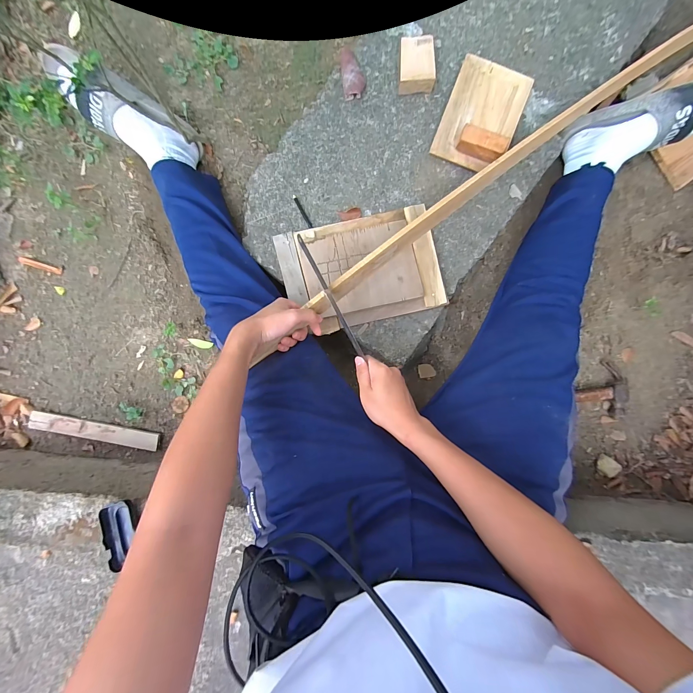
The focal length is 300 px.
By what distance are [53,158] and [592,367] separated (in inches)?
54.19

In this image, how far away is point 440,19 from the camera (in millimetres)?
659

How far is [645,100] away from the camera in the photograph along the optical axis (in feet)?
2.124

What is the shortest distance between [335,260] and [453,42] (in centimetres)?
55.3

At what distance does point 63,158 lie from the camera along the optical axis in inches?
28.78

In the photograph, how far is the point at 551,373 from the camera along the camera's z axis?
46.2 centimetres

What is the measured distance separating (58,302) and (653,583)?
1319 millimetres

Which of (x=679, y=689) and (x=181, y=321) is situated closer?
(x=679, y=689)

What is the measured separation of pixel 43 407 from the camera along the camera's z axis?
0.730 metres

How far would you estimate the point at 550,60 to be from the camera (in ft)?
2.174

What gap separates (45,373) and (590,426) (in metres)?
1.294

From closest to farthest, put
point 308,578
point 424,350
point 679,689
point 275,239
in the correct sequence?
1. point 679,689
2. point 308,578
3. point 275,239
4. point 424,350

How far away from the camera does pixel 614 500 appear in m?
0.693

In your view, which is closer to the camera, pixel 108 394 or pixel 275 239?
pixel 275 239

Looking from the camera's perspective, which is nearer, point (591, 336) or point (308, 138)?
point (308, 138)

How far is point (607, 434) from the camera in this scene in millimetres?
710

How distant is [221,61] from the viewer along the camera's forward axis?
73.2 cm

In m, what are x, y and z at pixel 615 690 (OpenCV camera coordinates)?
(0.185, 0.237, 0.210)

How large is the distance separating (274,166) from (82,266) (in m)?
0.514

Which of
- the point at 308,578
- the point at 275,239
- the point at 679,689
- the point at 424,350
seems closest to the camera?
the point at 679,689

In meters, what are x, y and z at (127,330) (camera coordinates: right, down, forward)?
(-0.514, -0.037, 0.716)

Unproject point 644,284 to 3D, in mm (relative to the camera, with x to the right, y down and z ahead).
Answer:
(726, -150, 742)

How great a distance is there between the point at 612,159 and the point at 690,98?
0.161 metres
